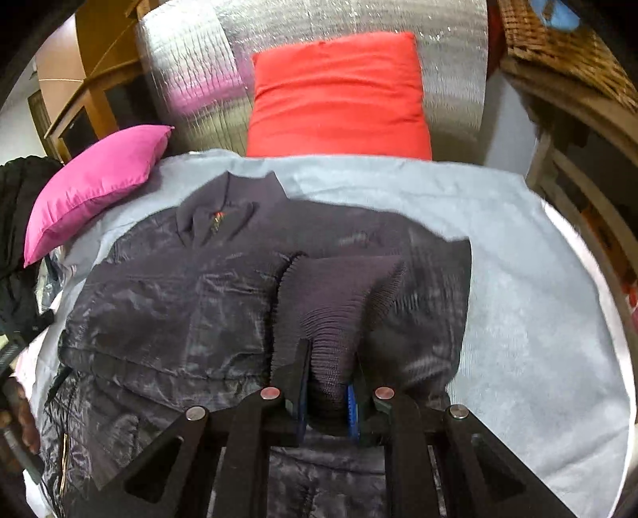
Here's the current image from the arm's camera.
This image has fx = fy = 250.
**Figure out whether the point at x=162, y=191 or the point at x=288, y=115 is nearer the camera. Reply in plain English.**
the point at x=162, y=191

**What's the distance to the point at x=428, y=168 from the camera position? No need to be exact. Reply in plain English.**
Close to 35cm.

**Could you estimate how far the point at x=207, y=127 is from the camera? No need to be exact. Reply in plain English.**
63cm.

**Depth check: is the point at x=457, y=113 in front of the point at x=489, y=239 from the camera's point of view? Yes or no?**
No.

